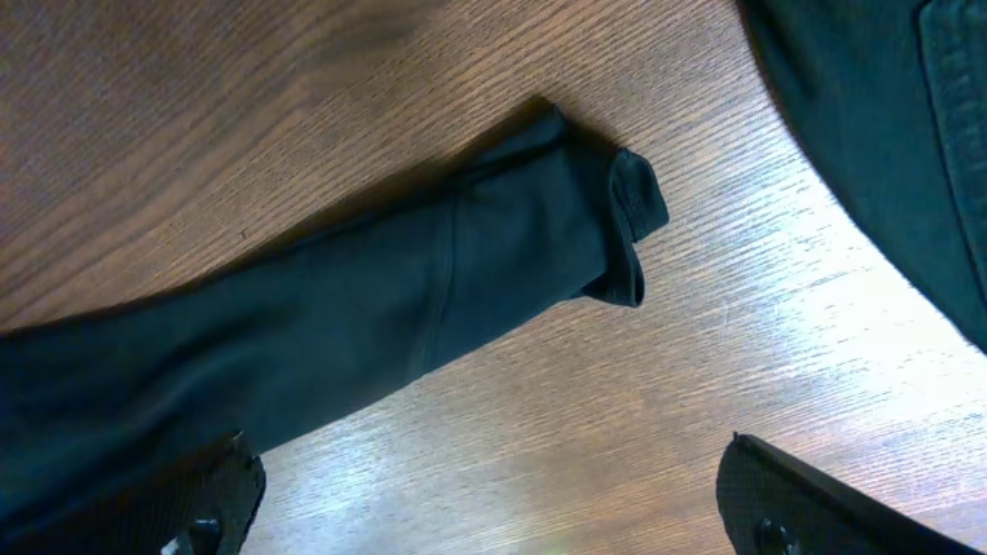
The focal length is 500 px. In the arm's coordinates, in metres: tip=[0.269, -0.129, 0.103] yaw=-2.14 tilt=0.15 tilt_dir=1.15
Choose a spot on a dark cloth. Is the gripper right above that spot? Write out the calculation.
Dark cloth: pixel (258, 353)
Where the gripper would land: (532, 245)
Error right in the picture ~ -0.128 m
Error up in the picture ~ -0.064 m
Picture right, in the arm's axes = (cos(yaw), sin(yaw)) = (cos(-2.14), sin(-2.14)) = (-0.539, -0.842)
Picture up, in the arm's axes = (-sin(yaw), cos(yaw)) = (0.842, -0.539)
Move = error right * picture right + error up * picture up = -0.128 * (-0.539, -0.842) + (-0.064) * (0.842, -0.539) = (0.015, 0.142) m
Goal = tip + move = (0.269, -0.129) + (0.015, 0.142) = (0.284, 0.013) m
Length of the move = sqrt(0.015**2 + 0.142**2) = 0.143 m
Lined up (within 0.02 m)? 0.143 >= 0.02, so no
